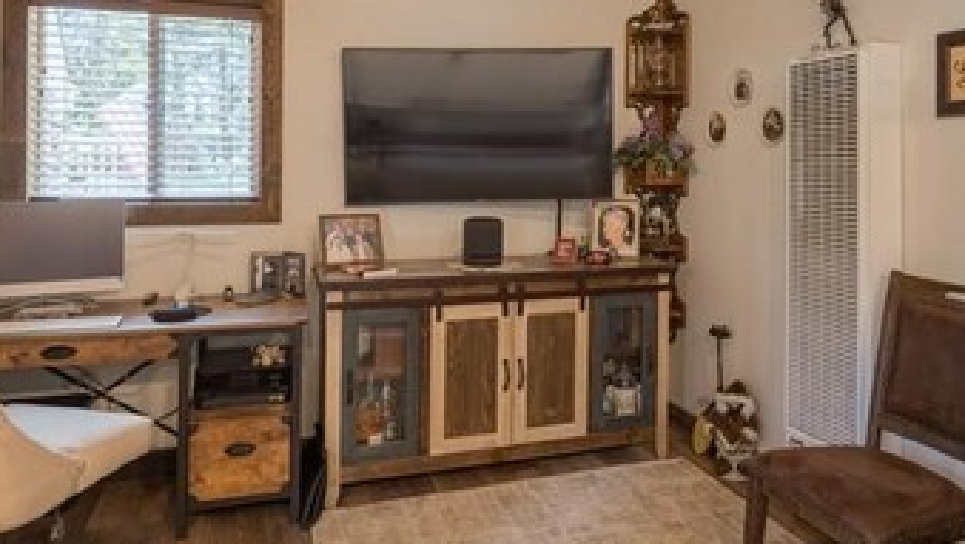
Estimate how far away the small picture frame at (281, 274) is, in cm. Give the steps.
Edge pixels: (248, 273), (306, 273)
True span ≈ 26.2 cm
Span in the image = 306 - 248 = 58 px
Focal length ≈ 730 px
Depth = focal length × true span / span in the image = 730 × 26.2 / 58 = 329.8 cm
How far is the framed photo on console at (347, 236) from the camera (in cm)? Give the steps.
Edge pixels: (317, 239), (383, 239)
True span ≈ 30.3 cm
Span in the image = 383 - 317 = 66 px
Depth = focal length × true span / span in the image = 730 × 30.3 / 66 = 335.1 cm
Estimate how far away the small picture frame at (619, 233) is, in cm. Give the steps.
Edge pixels: (616, 199), (616, 258)
True span ≈ 29.7 cm
Span in the image = 258 - 199 = 59 px
Depth = focal length × true span / span in the image = 730 × 29.7 / 59 = 367.5 cm
